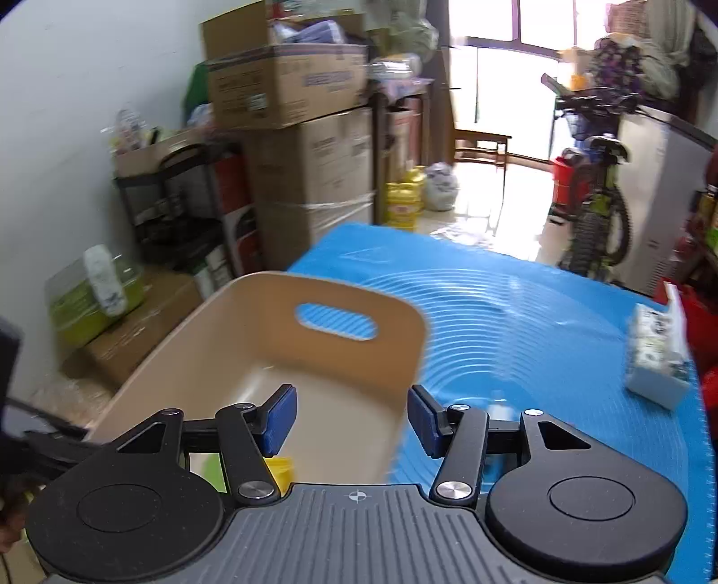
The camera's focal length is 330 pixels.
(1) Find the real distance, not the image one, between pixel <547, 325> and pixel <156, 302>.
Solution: Approx. 97.1 cm
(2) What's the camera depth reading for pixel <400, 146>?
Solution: Approx. 147.3 cm
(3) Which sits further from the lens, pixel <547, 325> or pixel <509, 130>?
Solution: Pixel <509, 130>
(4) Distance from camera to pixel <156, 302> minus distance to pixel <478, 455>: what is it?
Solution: Approx. 80.2 cm
